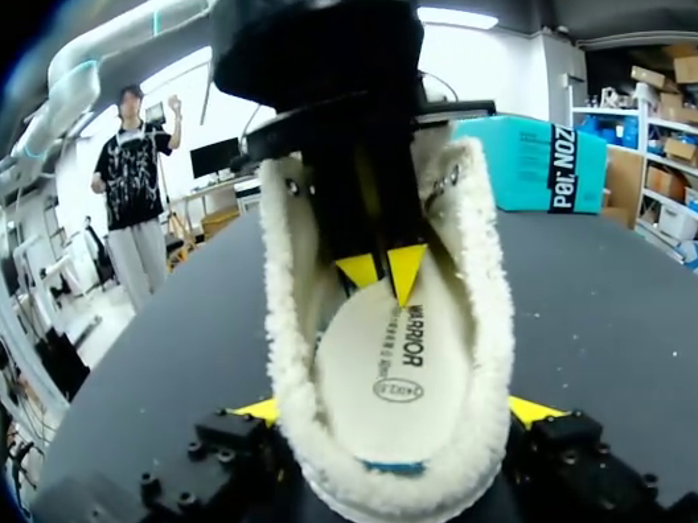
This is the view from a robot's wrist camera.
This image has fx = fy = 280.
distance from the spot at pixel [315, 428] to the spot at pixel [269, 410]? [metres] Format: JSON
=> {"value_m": 0.028}
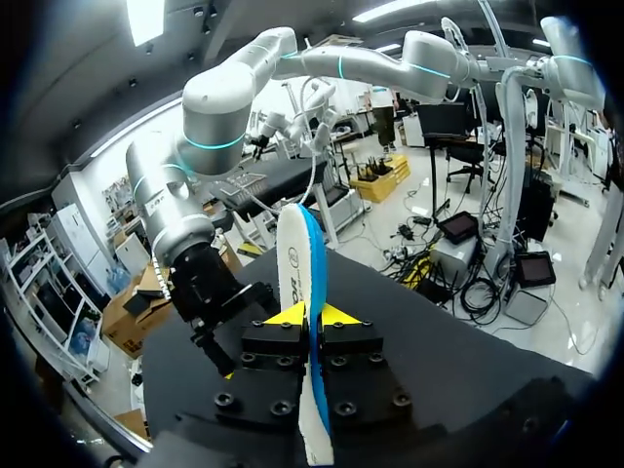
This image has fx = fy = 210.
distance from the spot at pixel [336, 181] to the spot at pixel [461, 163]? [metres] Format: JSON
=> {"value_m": 2.055}
